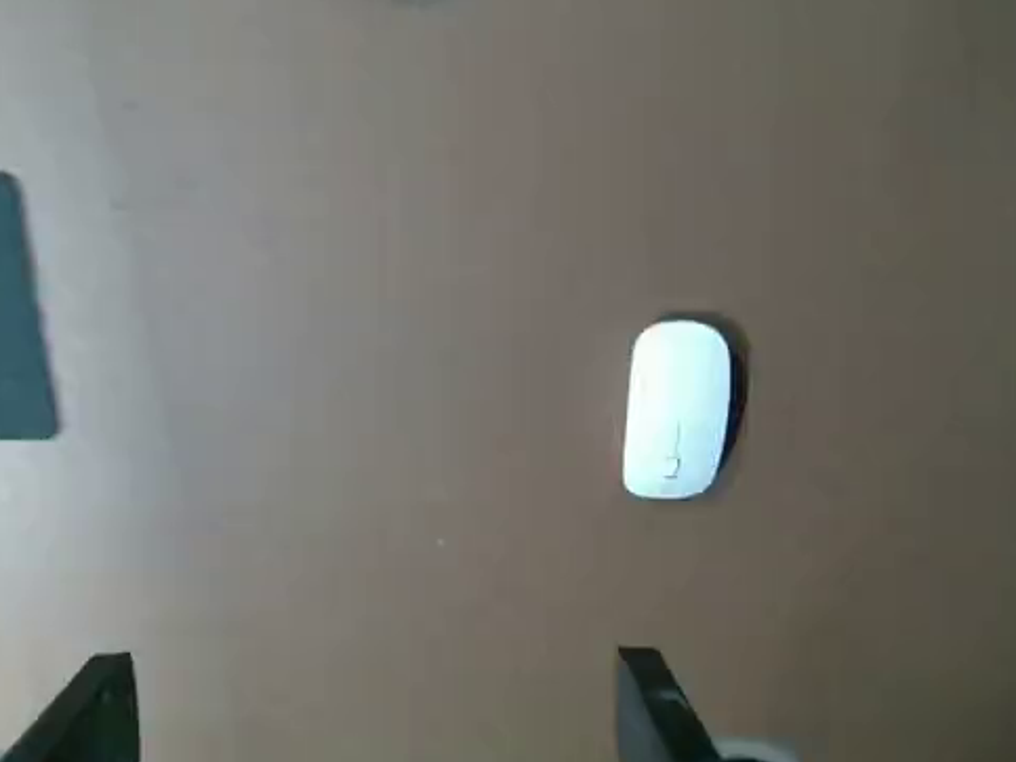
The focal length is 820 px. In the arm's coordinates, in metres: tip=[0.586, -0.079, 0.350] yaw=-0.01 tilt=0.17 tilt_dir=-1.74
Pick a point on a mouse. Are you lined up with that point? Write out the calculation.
Mouse: at (678, 407)
Where the gripper would land: (429, 298)
Error right in the picture ~ 0.149 m
Error up in the picture ~ -0.065 m
Picture right, in the arm's axes = (cos(yaw), sin(yaw)) = (cos(-0.01), sin(-0.01)) = (1.000, -0.010)
Picture up, in the arm's axes = (-sin(yaw), cos(yaw)) = (0.010, 1.000)
Move = error right * picture right + error up * picture up = 0.149 * (1.000, -0.010) + (-0.065) * (0.010, 1.000) = (0.148, -0.066) m
Goal = tip + move = (0.586, -0.079) + (0.148, -0.066) = (0.734, -0.145) m
Distance to move = sqrt(0.148**2 + (-0.066)**2) = 0.162 m
Lined up (within 0.02 m)? 0.162 >= 0.02, so no
